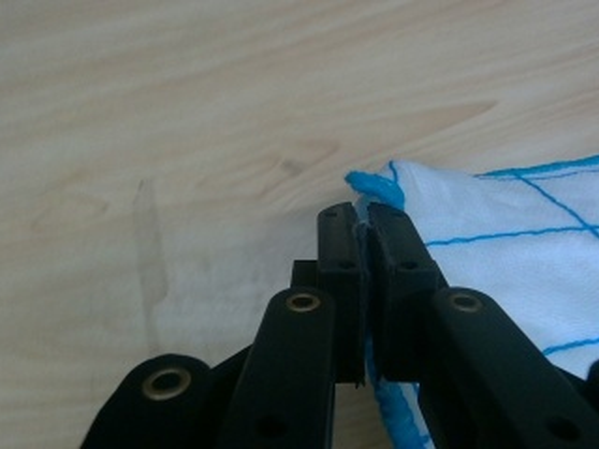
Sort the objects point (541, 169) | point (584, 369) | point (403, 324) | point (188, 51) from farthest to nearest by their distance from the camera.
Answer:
point (188, 51), point (541, 169), point (584, 369), point (403, 324)

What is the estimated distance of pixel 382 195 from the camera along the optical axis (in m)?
0.138

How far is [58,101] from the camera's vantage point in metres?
0.203

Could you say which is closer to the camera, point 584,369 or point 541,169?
point 584,369

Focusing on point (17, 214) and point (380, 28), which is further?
point (380, 28)

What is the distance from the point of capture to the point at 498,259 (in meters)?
0.143

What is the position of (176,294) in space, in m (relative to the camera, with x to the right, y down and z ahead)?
(-0.045, 0.026, 0.152)

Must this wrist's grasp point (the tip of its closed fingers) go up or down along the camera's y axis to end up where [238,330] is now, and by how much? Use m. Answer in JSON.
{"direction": "down", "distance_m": 0.029}

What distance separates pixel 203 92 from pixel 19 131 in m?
0.088

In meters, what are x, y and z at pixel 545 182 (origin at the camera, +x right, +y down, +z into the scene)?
(0.097, -0.017, 0.154)

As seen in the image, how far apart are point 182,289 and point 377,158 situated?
0.092 meters

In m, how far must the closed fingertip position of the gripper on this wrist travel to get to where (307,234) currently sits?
0.045

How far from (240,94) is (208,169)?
0.138ft

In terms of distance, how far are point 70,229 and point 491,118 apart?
18.2 cm

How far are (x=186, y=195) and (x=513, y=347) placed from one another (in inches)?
5.50

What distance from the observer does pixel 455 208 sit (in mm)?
151

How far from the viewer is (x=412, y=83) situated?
0.600 ft

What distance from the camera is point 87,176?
18.1 centimetres

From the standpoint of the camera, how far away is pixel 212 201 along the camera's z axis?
168 mm

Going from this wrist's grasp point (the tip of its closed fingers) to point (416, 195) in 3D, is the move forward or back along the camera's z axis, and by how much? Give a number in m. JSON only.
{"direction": "forward", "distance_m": 0.038}

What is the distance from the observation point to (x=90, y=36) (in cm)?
22.2

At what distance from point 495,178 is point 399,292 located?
10.3cm

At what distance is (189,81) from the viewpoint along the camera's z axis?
19.9cm

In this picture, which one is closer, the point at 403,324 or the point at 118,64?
the point at 403,324

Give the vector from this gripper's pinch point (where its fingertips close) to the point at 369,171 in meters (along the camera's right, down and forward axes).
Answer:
(0.013, -0.029, 0.052)

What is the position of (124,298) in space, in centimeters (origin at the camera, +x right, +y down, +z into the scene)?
(-6.5, 2.7, 15.4)

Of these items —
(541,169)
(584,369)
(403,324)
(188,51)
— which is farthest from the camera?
(188,51)
